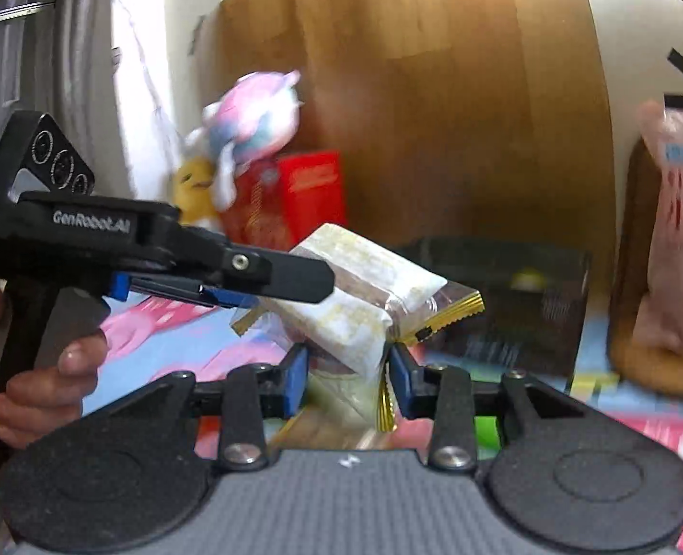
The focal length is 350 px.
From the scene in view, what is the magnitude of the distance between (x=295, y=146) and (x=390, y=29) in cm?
25.8

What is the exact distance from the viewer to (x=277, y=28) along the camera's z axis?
0.513m

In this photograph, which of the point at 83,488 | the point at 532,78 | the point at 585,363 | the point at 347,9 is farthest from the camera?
the point at 347,9

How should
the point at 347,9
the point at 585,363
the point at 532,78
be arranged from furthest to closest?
the point at 347,9, the point at 532,78, the point at 585,363

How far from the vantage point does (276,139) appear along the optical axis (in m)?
0.510

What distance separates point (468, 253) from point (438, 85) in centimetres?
21.6

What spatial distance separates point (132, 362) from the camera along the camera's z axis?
14.80 inches

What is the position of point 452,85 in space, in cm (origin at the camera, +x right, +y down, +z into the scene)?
(13.6, -23.6, 38.0)

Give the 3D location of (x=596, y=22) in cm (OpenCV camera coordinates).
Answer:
(28.7, -28.3, 24.5)

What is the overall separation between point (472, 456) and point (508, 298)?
0.258 m

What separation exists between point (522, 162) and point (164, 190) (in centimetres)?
83.7

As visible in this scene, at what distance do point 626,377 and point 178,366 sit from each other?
17.71 inches

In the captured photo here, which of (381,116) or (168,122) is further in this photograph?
(168,122)

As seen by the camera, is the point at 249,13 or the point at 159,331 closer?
the point at 159,331

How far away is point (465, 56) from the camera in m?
0.353

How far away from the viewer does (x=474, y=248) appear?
15.42 inches

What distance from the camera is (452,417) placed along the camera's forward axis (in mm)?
70

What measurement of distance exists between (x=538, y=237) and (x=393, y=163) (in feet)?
0.732

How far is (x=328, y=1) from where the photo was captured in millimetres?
437

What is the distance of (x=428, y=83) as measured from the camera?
1.309ft

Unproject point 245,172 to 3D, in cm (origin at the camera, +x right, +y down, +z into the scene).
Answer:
(-14.4, -15.6, 50.5)

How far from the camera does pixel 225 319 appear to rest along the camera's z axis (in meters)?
0.467

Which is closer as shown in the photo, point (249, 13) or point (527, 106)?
point (527, 106)
